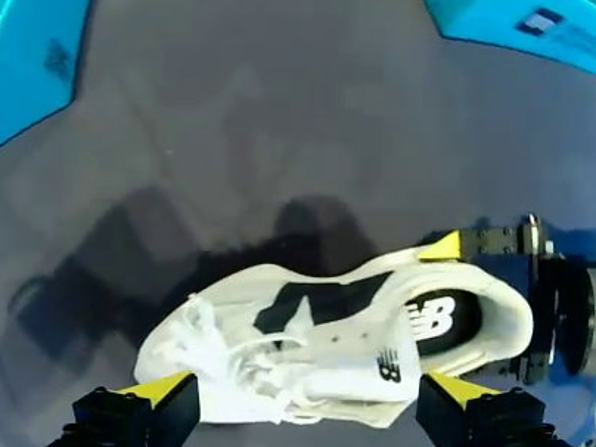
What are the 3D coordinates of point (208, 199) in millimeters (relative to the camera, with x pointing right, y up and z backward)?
(-76, 21, -258)

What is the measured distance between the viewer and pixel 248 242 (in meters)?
0.257

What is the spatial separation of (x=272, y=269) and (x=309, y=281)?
0.033 metres

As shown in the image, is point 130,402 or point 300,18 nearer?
point 130,402

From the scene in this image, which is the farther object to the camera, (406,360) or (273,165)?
(273,165)

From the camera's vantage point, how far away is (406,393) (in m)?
0.143

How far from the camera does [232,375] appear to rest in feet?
0.579

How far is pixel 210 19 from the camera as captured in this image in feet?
0.876

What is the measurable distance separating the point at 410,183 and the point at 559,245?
21.6 centimetres

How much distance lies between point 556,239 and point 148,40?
0.507 metres

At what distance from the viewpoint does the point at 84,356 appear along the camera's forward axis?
0.794 feet

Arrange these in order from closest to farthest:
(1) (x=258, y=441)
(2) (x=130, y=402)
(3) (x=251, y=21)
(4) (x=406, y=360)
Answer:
(2) (x=130, y=402) < (4) (x=406, y=360) < (1) (x=258, y=441) < (3) (x=251, y=21)

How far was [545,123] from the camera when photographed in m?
0.282

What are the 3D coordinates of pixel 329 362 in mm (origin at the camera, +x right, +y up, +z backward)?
(17, -75, -158)

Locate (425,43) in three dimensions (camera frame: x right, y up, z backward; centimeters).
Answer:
(13.3, 19.9, -27.7)

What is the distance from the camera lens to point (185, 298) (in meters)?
0.252

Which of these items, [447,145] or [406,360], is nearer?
[406,360]

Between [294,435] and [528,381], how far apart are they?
0.711 feet

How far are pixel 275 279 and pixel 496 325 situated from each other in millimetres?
166

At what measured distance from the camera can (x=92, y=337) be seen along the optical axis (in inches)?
9.61

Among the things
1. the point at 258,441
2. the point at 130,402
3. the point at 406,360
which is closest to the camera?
the point at 130,402

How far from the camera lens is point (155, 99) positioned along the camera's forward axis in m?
0.260

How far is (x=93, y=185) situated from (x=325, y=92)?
234 mm
